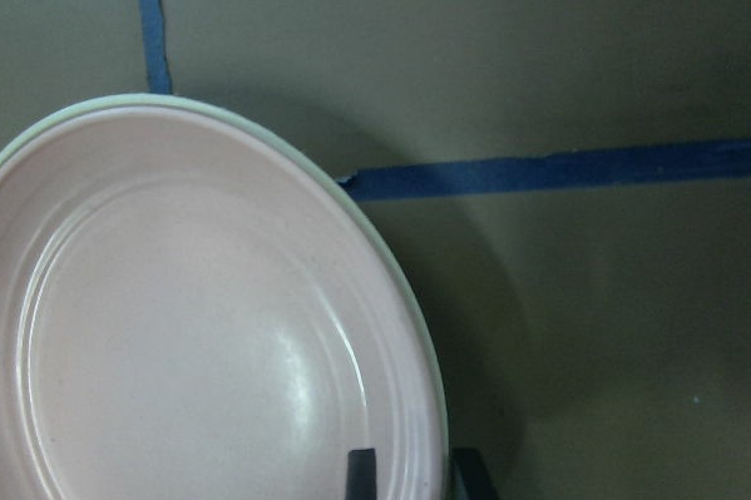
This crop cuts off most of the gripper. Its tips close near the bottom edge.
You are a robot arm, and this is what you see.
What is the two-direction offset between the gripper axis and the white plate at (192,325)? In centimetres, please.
Left 7.4 centimetres, up 3.5 centimetres.
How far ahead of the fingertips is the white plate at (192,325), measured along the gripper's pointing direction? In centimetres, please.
Around 4.9 centimetres.
